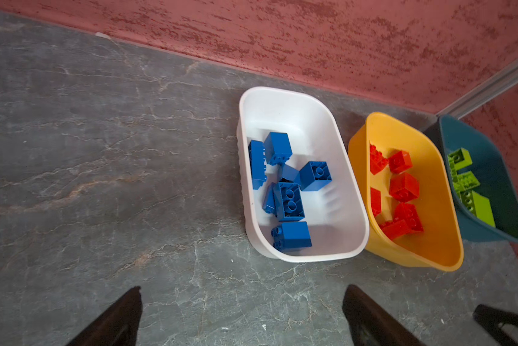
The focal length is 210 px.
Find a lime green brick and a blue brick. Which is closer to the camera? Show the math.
Lime green brick: at (476, 203), depth: about 40.5 cm
Blue brick: at (315, 173), depth: about 31.2 cm
Compare the depths: 31.2 < 40.5
Answer: blue brick
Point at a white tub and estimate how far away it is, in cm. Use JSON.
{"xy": [292, 113], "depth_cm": 36.6}
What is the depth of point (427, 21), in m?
0.39
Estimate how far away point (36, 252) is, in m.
0.22
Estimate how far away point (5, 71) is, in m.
0.29
